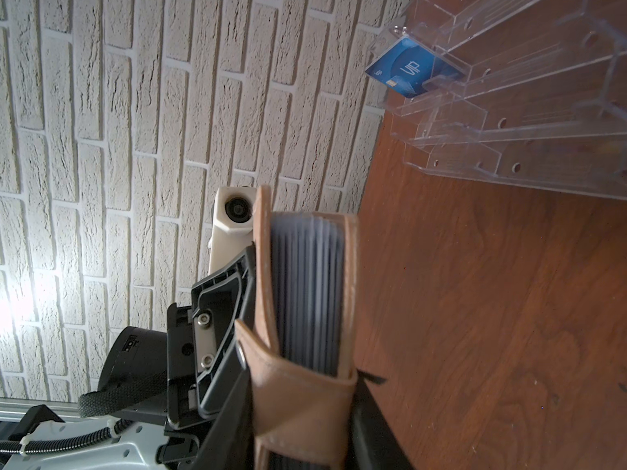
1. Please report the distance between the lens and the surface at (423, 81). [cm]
23.3
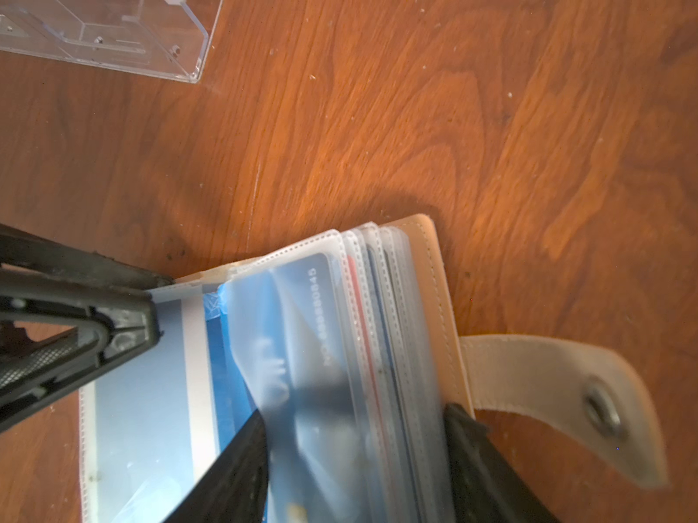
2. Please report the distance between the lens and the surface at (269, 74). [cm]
13.0
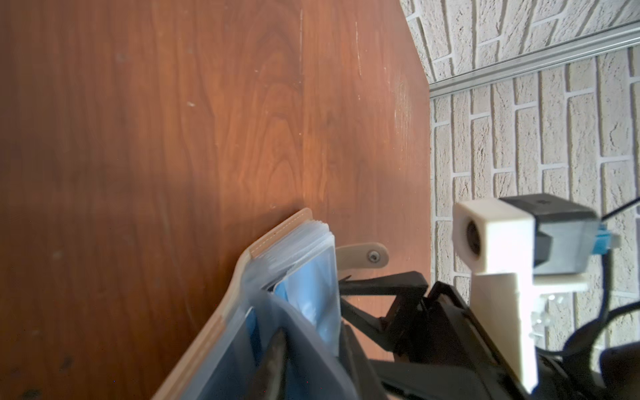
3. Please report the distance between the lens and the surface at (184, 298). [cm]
10.2
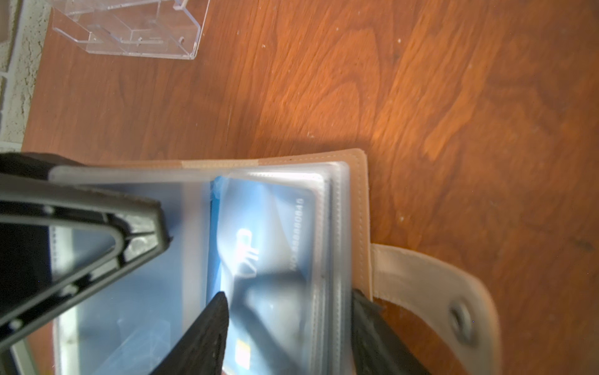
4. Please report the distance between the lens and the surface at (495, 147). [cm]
7.7
